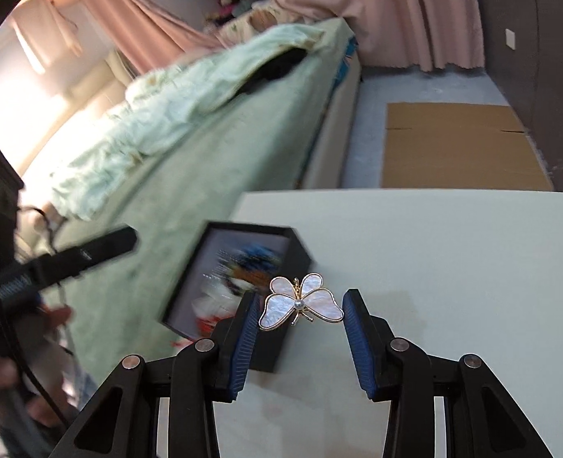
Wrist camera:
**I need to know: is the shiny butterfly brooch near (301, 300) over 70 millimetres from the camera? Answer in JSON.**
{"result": true}

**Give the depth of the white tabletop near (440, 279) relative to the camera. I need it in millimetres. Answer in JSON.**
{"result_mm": 184}

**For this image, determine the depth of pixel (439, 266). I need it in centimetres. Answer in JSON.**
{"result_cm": 19.1}

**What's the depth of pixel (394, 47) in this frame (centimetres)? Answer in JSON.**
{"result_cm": 109.0}

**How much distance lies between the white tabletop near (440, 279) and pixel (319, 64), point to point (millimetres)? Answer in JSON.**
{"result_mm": 726}

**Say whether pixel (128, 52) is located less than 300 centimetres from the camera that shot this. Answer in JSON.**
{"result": true}

